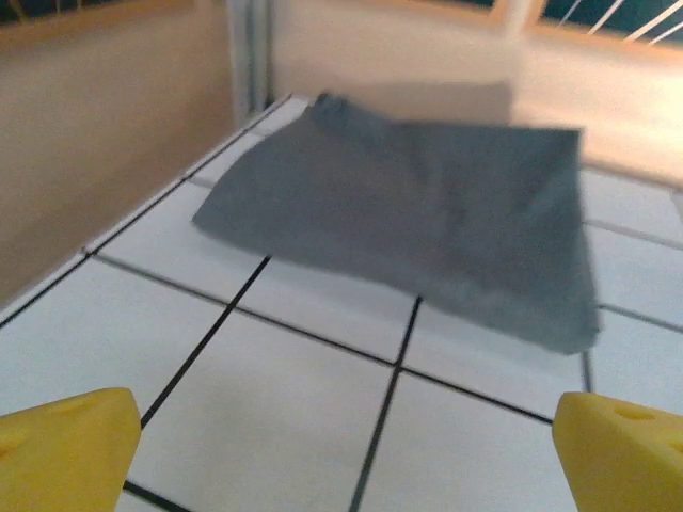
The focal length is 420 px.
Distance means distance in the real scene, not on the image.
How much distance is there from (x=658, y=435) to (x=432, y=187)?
232 millimetres

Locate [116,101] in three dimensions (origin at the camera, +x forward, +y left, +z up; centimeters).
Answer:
(31.7, 16.9, 11.9)

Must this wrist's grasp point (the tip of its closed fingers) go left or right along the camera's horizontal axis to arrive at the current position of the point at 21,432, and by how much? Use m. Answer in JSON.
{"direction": "left", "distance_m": 0.056}

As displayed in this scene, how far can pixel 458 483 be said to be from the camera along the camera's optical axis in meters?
0.181

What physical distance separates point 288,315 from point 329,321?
2.3 centimetres

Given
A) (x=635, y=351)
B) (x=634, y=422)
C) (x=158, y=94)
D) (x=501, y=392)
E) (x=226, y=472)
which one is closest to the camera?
(x=634, y=422)

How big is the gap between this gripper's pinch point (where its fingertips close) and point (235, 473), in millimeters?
109

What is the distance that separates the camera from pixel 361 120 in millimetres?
356

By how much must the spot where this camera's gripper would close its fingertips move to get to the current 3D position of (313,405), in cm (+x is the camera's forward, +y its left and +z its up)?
(10.8, 1.4, -3.6)

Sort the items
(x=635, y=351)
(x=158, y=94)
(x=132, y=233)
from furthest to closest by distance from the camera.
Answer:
(x=158, y=94)
(x=132, y=233)
(x=635, y=351)

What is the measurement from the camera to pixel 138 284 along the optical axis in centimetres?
24.7

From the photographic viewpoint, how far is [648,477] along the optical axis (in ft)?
0.221

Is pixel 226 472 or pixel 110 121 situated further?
pixel 110 121

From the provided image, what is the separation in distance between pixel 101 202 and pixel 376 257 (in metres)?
0.227

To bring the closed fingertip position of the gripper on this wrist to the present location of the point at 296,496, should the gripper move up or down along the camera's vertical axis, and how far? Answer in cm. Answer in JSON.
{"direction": "down", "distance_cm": 6.3}

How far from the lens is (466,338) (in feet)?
0.792

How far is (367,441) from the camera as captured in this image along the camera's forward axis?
19.1 cm

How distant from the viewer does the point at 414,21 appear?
40.4 cm

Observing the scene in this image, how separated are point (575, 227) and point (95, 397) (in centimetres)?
26.9

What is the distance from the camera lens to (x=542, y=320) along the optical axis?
0.224 meters

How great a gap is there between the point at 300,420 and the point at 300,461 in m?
0.018

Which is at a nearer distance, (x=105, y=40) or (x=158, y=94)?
(x=105, y=40)

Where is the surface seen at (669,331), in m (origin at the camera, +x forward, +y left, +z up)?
(0.261, -0.206, -0.045)

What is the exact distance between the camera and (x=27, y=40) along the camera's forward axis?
0.809 ft

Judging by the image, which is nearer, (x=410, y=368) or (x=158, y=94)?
(x=410, y=368)

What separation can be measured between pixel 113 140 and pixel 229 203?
0.135 metres

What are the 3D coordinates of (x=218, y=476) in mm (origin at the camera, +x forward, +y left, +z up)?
(174, 50, -90)
